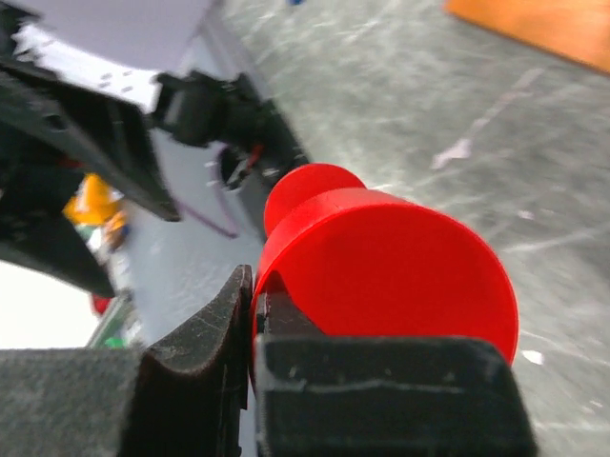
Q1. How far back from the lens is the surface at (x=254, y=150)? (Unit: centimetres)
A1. 55.4 centimetres.

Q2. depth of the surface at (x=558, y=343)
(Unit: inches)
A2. 12.0 inches.

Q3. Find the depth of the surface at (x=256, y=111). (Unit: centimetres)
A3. 54.0 centimetres.

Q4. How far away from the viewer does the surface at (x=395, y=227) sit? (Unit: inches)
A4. 5.5 inches.

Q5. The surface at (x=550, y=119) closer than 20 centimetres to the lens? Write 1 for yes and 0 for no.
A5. 0

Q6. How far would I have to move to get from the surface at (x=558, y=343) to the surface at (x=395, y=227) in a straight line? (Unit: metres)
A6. 0.237 metres.

